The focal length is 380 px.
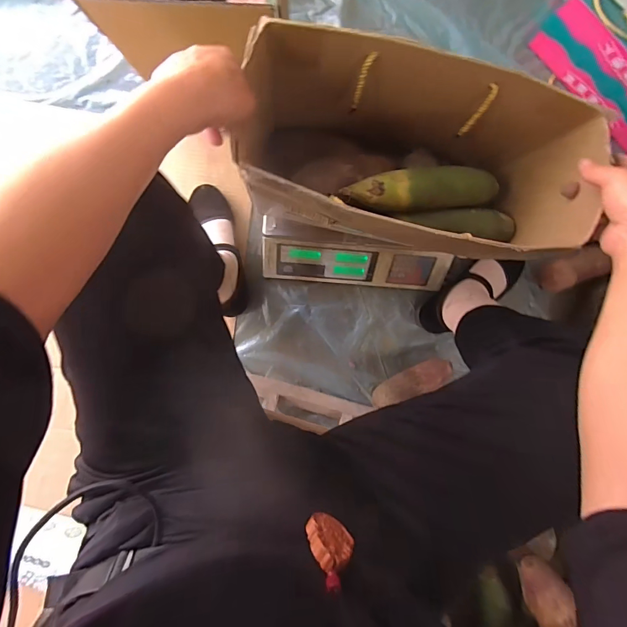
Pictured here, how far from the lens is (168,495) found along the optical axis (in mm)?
357

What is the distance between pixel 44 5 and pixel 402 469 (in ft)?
3.300

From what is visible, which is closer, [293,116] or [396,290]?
[293,116]

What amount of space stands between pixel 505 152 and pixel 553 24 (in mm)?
362

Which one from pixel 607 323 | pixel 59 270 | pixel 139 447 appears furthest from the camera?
pixel 139 447

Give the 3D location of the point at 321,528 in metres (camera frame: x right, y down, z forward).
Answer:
(0.007, 0.147, 0.292)

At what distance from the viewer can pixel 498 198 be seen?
21.08 inches

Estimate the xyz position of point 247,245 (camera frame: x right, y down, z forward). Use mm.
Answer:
(-125, -135, 725)

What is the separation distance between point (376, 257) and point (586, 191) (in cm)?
33.6

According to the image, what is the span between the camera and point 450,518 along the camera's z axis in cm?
33.1

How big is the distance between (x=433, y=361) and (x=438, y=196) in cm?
33.8

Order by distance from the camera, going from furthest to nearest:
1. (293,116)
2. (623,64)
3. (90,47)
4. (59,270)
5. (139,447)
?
(90,47) → (623,64) → (293,116) → (139,447) → (59,270)

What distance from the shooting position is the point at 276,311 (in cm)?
74.0

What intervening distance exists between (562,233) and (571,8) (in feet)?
1.588

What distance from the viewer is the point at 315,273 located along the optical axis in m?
0.708

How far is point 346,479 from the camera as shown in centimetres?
41.5

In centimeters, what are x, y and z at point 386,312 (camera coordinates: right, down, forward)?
(14.2, -0.9, 73.8)

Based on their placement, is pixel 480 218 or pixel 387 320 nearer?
pixel 480 218

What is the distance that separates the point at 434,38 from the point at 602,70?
306 mm

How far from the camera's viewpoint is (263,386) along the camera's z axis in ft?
2.420

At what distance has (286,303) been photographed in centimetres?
73.6

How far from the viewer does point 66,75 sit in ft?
2.278

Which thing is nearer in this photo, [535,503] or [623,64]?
[535,503]
